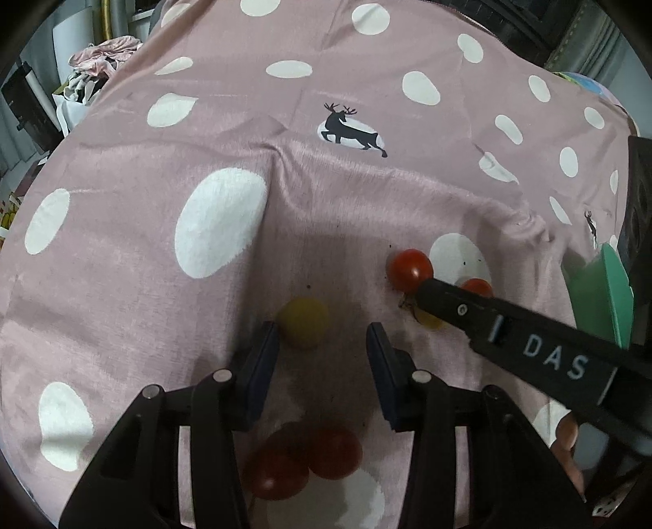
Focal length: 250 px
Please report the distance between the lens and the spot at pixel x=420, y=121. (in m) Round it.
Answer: Approximately 0.27 meters.
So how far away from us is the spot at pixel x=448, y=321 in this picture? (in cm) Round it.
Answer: Estimated at 10 centimeters.
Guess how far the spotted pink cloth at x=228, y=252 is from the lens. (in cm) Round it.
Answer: That's 12 centimeters.
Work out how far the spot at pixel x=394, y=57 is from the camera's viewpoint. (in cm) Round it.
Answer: It's roughly 28 centimeters from the lens.
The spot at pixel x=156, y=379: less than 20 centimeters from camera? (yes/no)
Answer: Yes
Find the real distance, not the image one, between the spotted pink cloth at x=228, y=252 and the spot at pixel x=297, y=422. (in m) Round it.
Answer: Roughly 0.09 meters in a straight line.
